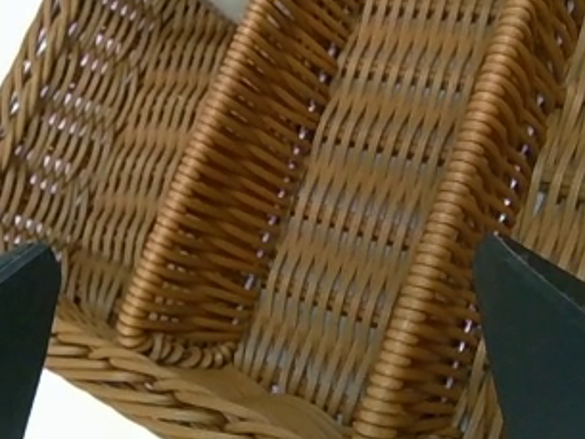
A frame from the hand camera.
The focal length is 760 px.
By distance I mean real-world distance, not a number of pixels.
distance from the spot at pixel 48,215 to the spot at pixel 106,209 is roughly 0.9 in
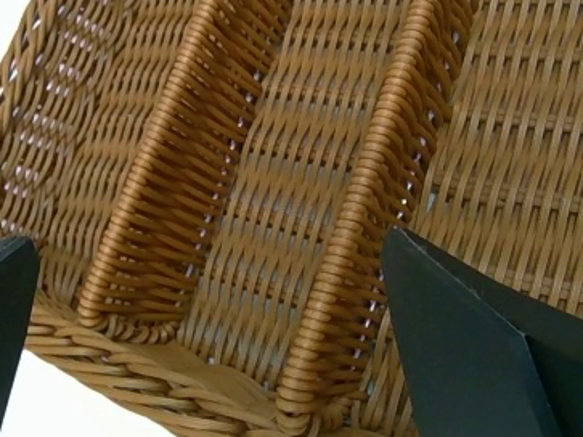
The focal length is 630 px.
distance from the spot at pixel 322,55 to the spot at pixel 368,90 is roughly 1.1 in
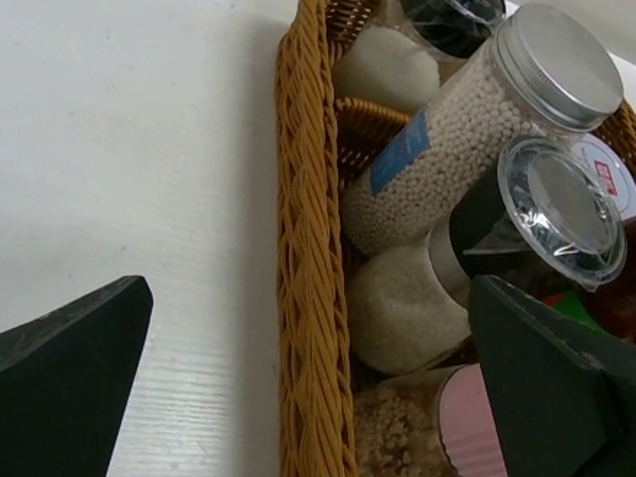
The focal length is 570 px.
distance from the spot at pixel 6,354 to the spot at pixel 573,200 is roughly 7.4 in
